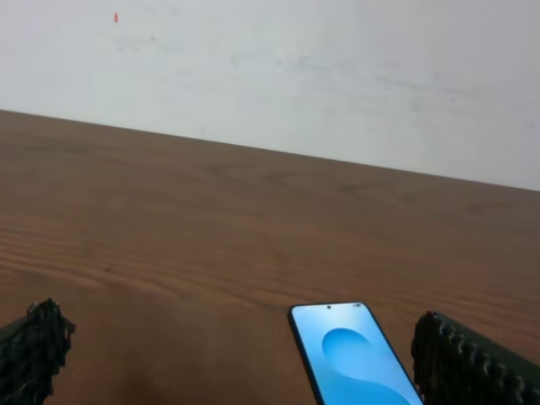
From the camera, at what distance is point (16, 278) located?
291 mm

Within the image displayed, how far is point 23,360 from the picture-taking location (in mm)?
76

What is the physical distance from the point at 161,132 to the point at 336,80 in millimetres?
292

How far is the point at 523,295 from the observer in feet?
1.358

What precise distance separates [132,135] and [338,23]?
0.354 m

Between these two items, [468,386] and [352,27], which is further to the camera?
[352,27]

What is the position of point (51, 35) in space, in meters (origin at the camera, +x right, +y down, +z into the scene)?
(-0.327, -0.250, 0.516)

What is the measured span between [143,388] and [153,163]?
0.334 meters

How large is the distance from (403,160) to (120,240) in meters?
0.485

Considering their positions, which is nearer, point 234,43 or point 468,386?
point 468,386

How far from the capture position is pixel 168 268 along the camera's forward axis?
0.338 metres

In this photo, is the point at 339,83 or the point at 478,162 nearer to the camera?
the point at 339,83

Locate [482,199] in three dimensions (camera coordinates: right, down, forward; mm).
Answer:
(338, -4, 610)

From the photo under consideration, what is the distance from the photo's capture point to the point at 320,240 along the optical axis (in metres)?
0.427

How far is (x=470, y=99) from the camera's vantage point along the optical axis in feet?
1.957

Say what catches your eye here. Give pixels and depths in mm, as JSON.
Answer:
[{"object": "pale wall", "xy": [329, 68], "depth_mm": 559}, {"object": "phone", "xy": [354, 358], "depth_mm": 287}]

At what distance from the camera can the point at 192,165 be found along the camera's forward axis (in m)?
0.524

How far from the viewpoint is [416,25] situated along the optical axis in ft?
1.761
